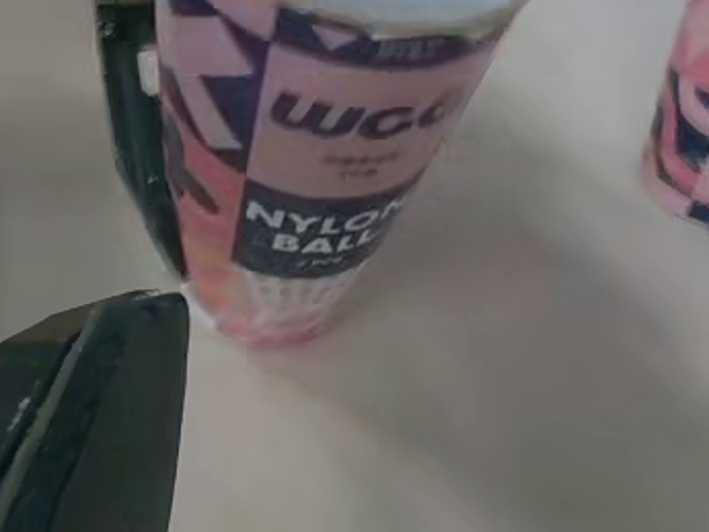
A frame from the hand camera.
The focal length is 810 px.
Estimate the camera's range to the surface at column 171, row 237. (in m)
about 0.213 m
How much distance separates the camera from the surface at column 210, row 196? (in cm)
about 17.2 cm
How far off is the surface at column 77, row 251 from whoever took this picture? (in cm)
about 26.7 cm
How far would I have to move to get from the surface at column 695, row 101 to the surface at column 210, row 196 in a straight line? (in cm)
about 20.4 cm
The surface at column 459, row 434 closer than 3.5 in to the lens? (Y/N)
N
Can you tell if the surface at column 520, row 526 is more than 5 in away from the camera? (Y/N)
Y
